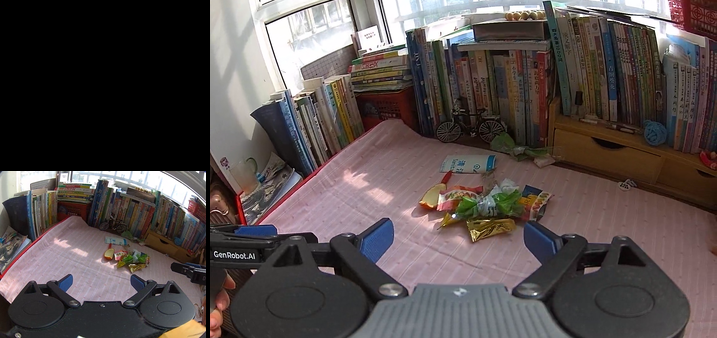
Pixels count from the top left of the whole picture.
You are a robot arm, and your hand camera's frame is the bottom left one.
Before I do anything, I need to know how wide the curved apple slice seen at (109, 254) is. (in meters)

0.04 m

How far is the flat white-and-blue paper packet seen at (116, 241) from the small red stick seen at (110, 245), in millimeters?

56 mm

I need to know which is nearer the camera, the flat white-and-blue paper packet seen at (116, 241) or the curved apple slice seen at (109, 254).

the curved apple slice

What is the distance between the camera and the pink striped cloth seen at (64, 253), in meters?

0.40 m

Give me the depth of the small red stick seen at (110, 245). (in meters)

0.47 m

